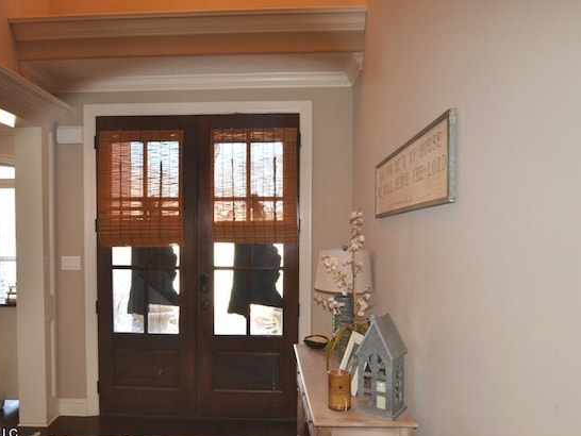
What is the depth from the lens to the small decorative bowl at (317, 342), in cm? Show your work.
Opposite edges: (302, 339), (329, 339)
True span across the view ≈ 15.2 cm
Span in the image = 329 - 302 = 27 px
Focal length ≈ 390 px
Distance from the camera = focal length · true span / span in the image = 390 · 15.2 / 27 = 219.6 cm
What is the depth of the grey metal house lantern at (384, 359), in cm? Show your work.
Opposite edges: (386, 313), (383, 417)
True span across the view ≈ 37.6 cm
Span in the image = √((386 - 383)² + (417 - 313)²) = 104 px
Distance from the camera = focal length · true span / span in the image = 390 · 37.6 / 104 = 141.0 cm
